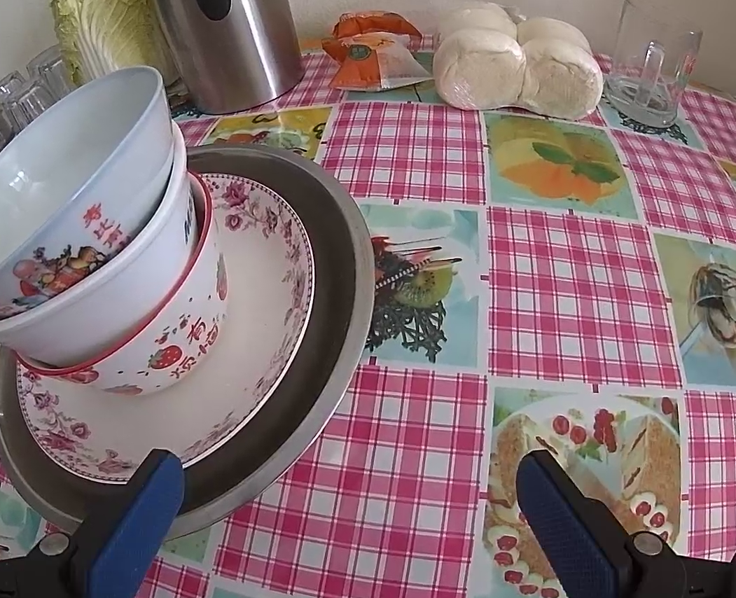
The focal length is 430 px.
the floral plate at x=272, y=302 distance from the cabbage at x=104, y=8: 374 mm
distance from camera to the metal plate at x=342, y=302: 177 mm
range delta the snack packet at x=369, y=50 minus the floral plate at x=272, y=302: 130 mm
closer to viewer the cabbage at x=104, y=8 vs the plain white bowl at x=97, y=309: the plain white bowl
real distance the metal plate at x=342, y=302 to the plain white bowl at x=97, y=309: 96 mm
